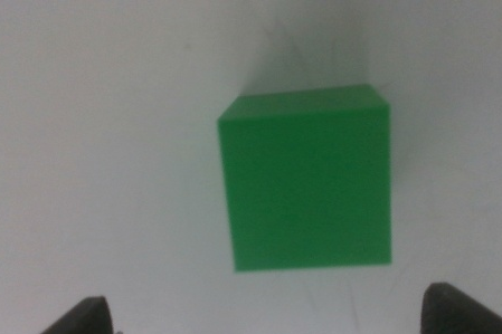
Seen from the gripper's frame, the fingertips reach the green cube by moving 11 mm to the right, 27 mm up and 36 mm forward.
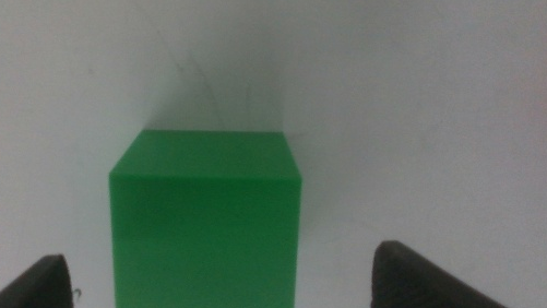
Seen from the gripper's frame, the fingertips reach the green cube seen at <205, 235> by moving 5 mm to the left, 10 mm up and 9 mm forward.
